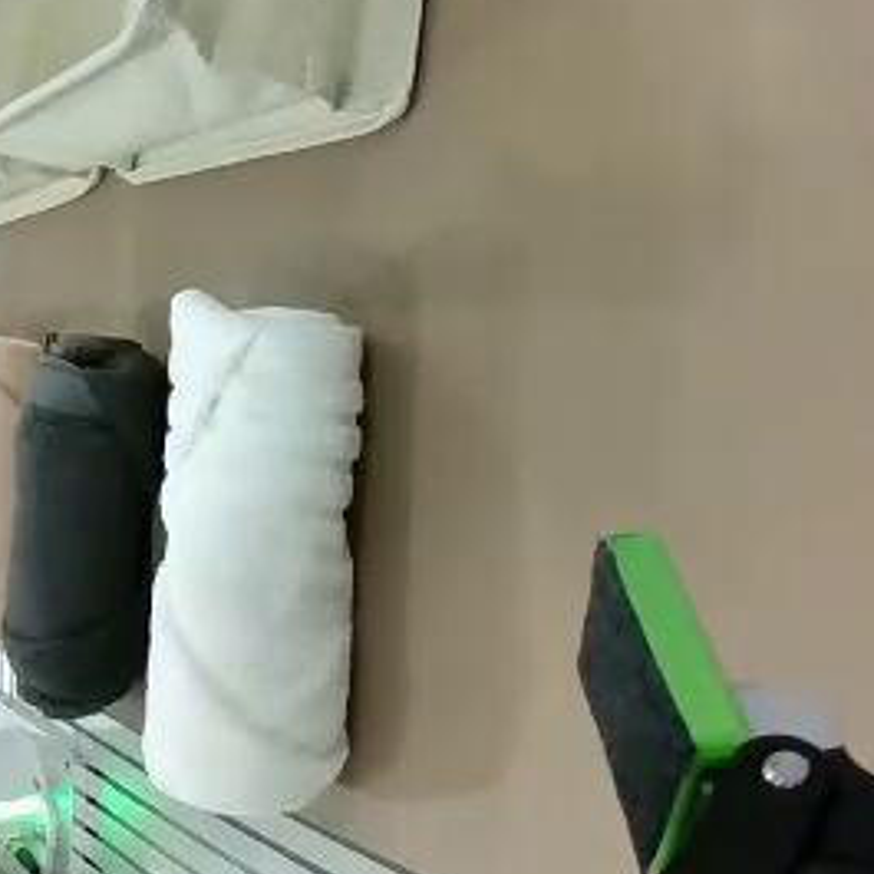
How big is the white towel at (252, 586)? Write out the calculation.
True span ≈ 20.6 cm
Opposite edges: (243, 813), (263, 312)
Span in the image = sqrt((263 - 243)^2 + (813 - 312)^2) = 501 px
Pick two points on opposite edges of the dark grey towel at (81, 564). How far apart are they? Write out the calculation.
True span ≈ 21.2 cm
Opposite edges: (70, 718), (98, 336)
Span in the image = sqrt((98 - 70)^2 + (718 - 336)^2) = 383 px
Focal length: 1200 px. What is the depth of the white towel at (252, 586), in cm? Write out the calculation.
Distance from the camera = focal length * true span / span in the image = 1200 * 20.6 / 501 = 49.3 cm
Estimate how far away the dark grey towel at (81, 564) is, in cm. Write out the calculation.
Distance from the camera = focal length * true span / span in the image = 1200 * 21.2 / 383 = 66.4 cm
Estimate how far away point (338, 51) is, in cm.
50.3
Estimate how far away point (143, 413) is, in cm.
62.2
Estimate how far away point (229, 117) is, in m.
0.525
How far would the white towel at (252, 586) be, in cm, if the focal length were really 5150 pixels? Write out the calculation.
Distance from the camera = focal length * true span / span in the image = 5150 * 20.6 / 501 = 211.8 cm
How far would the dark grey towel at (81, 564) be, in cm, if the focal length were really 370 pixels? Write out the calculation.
Distance from the camera = focal length * true span / span in the image = 370 * 21.2 / 383 = 20.5 cm
